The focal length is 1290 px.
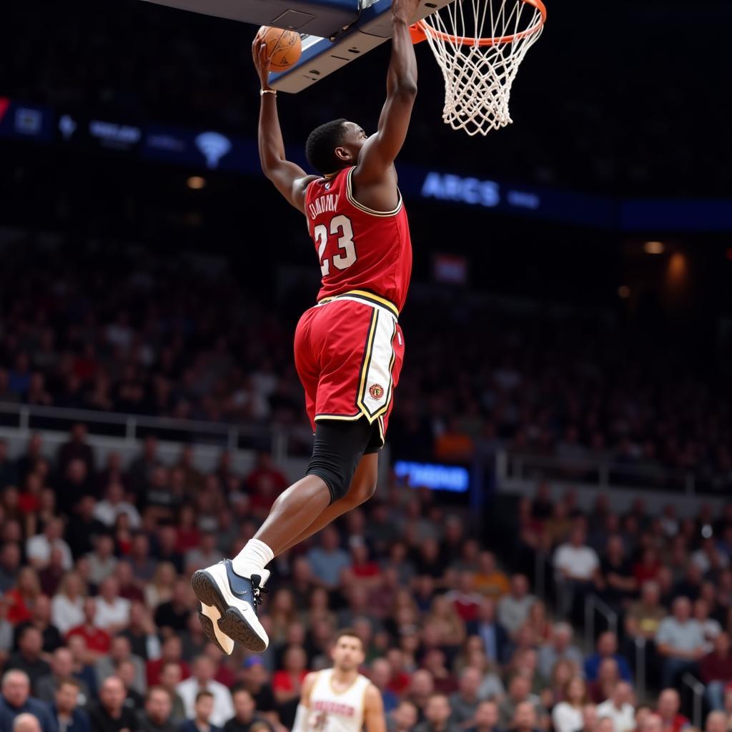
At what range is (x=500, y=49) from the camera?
20.6ft

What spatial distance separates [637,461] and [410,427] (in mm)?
3584

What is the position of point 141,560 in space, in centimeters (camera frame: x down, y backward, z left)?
(184, -1213, 212)

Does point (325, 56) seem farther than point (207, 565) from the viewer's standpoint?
No

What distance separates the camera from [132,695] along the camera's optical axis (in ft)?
33.3

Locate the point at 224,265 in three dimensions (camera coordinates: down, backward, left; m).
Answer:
(-1.56, -20.03, 2.20)

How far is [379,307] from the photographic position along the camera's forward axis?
5.11m

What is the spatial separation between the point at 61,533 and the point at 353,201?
7.81 meters

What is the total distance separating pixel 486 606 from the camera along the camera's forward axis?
1298cm

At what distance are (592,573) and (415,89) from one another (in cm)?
1062

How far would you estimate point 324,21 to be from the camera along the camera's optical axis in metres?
5.41

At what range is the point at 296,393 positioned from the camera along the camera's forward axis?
1677cm

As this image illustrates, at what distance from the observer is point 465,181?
61.7 feet

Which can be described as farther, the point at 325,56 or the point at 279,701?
the point at 279,701

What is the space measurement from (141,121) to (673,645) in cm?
948

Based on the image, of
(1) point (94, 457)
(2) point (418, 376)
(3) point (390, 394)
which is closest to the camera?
(3) point (390, 394)

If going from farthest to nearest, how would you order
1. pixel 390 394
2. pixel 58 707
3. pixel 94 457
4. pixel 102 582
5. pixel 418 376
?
pixel 418 376, pixel 94 457, pixel 102 582, pixel 58 707, pixel 390 394

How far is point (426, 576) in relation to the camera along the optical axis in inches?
522

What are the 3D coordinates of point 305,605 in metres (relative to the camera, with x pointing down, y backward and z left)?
(2.32, -12.43, 0.58)

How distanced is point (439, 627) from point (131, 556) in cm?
303

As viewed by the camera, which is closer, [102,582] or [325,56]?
[325,56]

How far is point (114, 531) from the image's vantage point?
12406 mm

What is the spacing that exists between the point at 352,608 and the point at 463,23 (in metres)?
7.41
